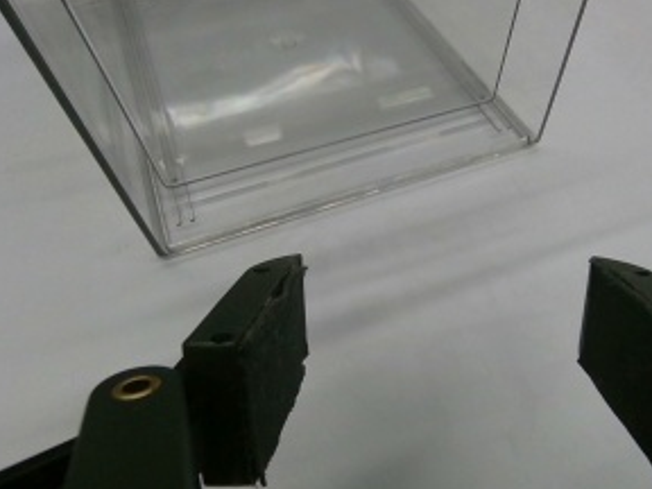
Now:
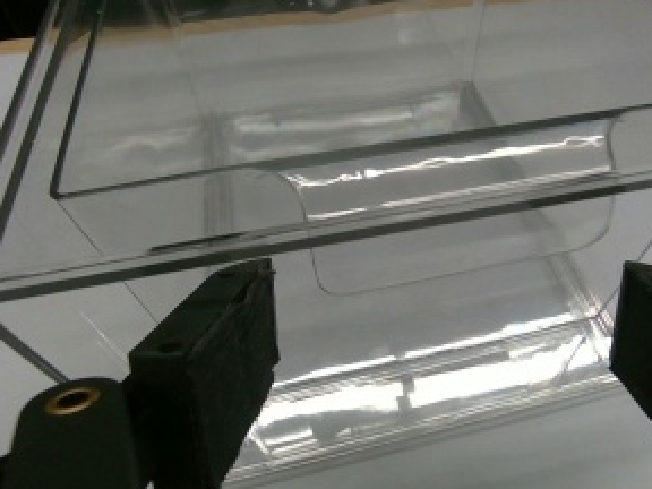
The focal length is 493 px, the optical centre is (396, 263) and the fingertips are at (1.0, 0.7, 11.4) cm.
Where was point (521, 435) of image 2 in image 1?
[438, 191]
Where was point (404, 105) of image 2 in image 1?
out of view
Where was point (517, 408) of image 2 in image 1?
[432, 173]
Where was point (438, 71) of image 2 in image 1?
out of view
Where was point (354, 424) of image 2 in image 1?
[289, 198]
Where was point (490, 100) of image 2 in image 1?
out of view
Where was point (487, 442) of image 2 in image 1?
[410, 200]
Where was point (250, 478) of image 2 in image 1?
[200, 248]
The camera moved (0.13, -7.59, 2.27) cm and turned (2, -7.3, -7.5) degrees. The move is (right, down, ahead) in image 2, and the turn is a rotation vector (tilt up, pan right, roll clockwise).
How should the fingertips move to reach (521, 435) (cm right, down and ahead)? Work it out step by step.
In image 1: (438, 191)
Lens distortion: small
Corrected for the turn = (438, 191) rotated by (-2, 7.3, 7.5) degrees = (510, 218)
Disparity in y = 218 − 435 = -217 px
Pixels from centre = 218 − 263 = -45 px
Depth = (focal length × move down − pixels from centre × move ahead) ÷ disparity = (493 × (-7.59) − (-45) × 2.27) ÷ (-217) = (-3741.87 − (-102.15)) ÷ (-217) = -3639.72 ÷ (-217) = 16.8 cm
Right of the camera = (x − centre x) × depth ÷ focal length = (521 − 396) × 16.8 ÷ 493 = 4.3 cm
Down from the camera = (y − centre y) × depth ÷ focal length = (435 − 263) × 16.8 ÷ 493 = 5.9 cm
Offset = (right, down, depth) − fingertips = (4.3, 5.9, 16.8) − (1.0, 0.7, 11.4) = (3.3, 5.2, 5.4) cm
Would the fingertips close on that exact spot? no
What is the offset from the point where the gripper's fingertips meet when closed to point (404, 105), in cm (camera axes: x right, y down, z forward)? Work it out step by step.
In image 1: out of view, so can't triangulate
Depth ≈ 27.1 cm
Right of the camera = (x − centre x) × depth ÷ focal length = (404 − 396) × 27.1 ÷ 493 = 0.4 cm
Down from the camera = (y − centre y) × depth ÷ focal length = (105 − 263) × 27.1 ÷ 493 = -8.7 cm
Offset = (right, down, depth) − fingertips = (0.4, -8.7, 27.1) − (1.0, 0.7, 11.4) = (-0.6, -9.4, 15.7) cm
Would the fingertips close on that exact spot? no
